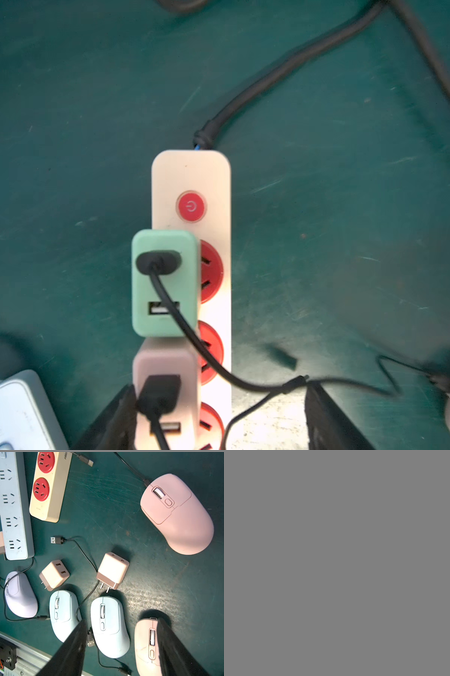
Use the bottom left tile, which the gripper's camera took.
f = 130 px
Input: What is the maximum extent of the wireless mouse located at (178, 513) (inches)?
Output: approx. 4.3 in
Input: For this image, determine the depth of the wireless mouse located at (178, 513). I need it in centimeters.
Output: approx. 15.7 cm
